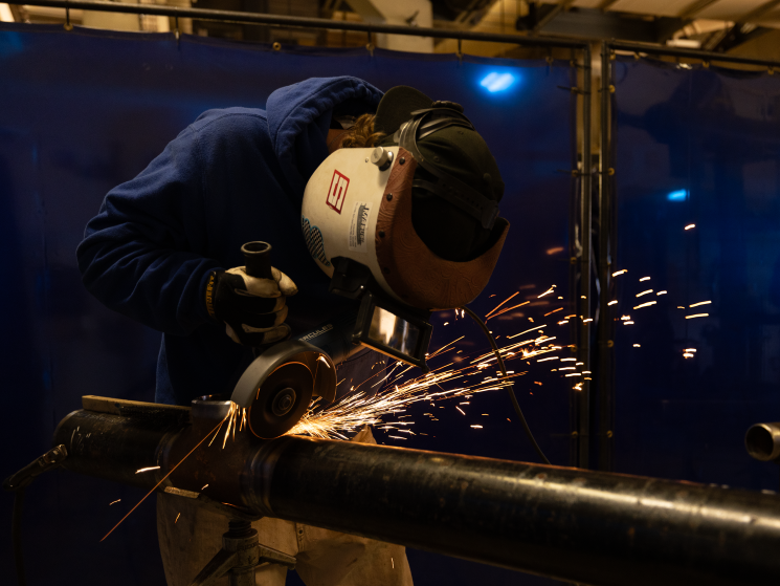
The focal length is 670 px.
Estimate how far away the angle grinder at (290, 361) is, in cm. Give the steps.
Opposite edges: (245, 243), (332, 400)
True size ≈ 27.8 cm
Apparent size = √((332 − 245)² + (400 − 243)²) = 179 px
Depth = focal length × true size ÷ apparent size = 670 × 27.8 ÷ 179 = 104.1 cm
